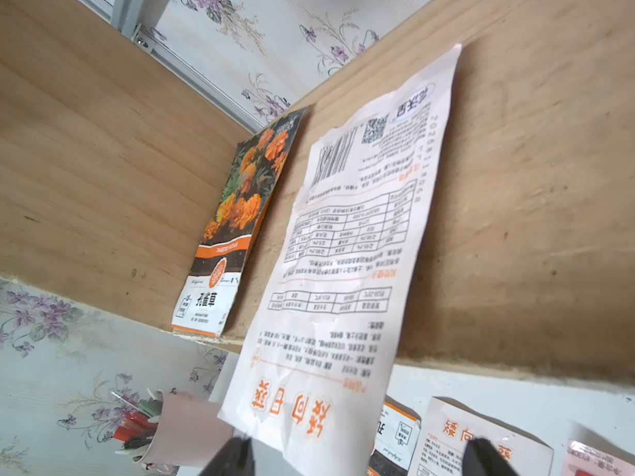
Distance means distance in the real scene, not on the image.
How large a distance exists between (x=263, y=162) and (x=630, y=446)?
31.9 centimetres

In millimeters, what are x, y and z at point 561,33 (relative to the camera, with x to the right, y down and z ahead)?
(86, -67, 118)

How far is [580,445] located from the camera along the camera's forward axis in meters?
0.22

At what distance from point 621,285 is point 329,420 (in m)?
0.09

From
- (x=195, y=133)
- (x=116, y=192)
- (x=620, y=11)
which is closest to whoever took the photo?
(x=620, y=11)

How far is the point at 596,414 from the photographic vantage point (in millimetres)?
222

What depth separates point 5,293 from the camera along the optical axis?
57.0 centimetres

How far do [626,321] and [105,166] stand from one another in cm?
32.7

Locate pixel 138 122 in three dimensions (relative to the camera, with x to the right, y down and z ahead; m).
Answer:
(-0.146, -0.088, 0.310)

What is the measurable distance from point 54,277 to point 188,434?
0.35 meters

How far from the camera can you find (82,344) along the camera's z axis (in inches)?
24.42

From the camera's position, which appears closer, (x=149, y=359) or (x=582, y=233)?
(x=582, y=233)

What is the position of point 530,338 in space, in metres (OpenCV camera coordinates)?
(0.055, 0.024, 0.083)

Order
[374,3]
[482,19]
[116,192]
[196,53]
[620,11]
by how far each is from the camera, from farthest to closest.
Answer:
[196,53], [374,3], [116,192], [482,19], [620,11]

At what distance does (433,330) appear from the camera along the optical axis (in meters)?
0.11

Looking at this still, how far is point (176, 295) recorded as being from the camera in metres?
0.31

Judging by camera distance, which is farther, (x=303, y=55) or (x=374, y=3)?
(x=303, y=55)

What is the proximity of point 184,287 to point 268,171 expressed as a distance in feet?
0.40

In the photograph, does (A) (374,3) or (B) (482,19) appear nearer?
(B) (482,19)

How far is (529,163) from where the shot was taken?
10.6 cm

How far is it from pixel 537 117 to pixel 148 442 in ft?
1.95

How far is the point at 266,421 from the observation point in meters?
0.15

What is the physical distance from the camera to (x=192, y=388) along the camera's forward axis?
2.348 feet
